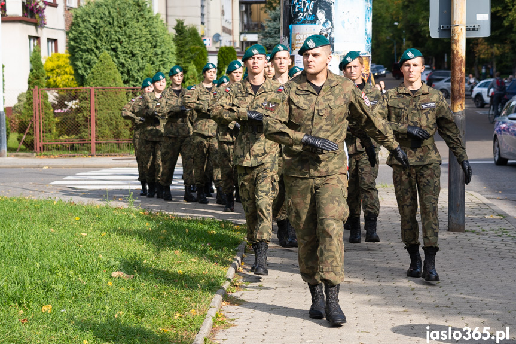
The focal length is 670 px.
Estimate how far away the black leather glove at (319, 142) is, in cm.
517.6
